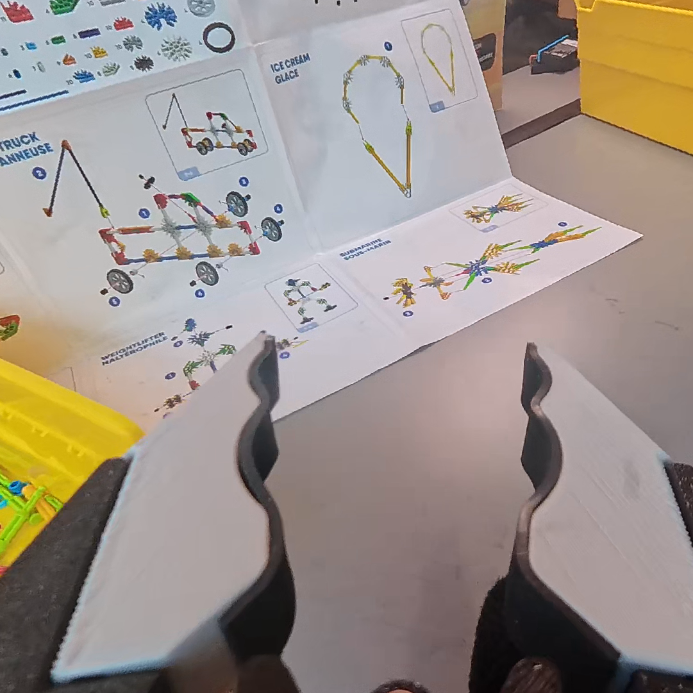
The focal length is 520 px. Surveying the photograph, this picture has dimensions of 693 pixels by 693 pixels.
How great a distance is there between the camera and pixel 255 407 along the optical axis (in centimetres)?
10.6

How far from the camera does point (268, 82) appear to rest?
0.379m

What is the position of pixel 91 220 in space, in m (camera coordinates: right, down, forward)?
(-0.158, -0.077, 0.363)

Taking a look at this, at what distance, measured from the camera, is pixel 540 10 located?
839 millimetres

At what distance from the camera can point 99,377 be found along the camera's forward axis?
363 mm

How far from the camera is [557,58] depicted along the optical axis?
647 millimetres

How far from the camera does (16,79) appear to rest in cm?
31.9

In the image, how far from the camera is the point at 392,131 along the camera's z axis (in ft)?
1.389

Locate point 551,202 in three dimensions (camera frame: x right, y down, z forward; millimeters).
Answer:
(171, -115, 417)

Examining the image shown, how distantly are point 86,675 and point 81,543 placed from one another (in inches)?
0.86

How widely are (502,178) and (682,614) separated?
451 millimetres

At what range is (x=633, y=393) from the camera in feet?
0.820

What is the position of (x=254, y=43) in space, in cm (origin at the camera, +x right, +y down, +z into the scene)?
(-5.5, -19.3, 36.7)

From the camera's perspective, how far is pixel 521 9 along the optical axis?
27.92 inches
